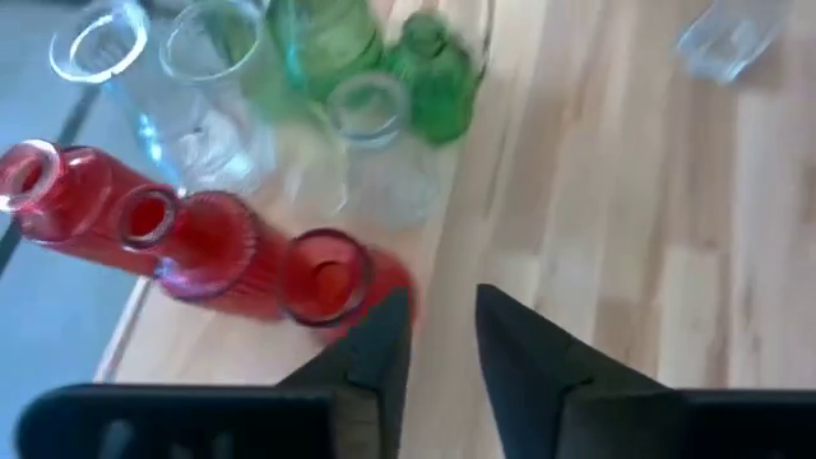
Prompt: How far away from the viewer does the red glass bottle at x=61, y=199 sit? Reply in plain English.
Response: 17.6 centimetres.

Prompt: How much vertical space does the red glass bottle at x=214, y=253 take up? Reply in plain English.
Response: Its top is 17.0 centimetres up.

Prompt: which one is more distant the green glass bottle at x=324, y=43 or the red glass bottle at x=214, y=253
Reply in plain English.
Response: The green glass bottle sits farther back.

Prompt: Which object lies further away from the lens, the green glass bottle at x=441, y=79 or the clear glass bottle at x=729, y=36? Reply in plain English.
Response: I'd go with the clear glass bottle.

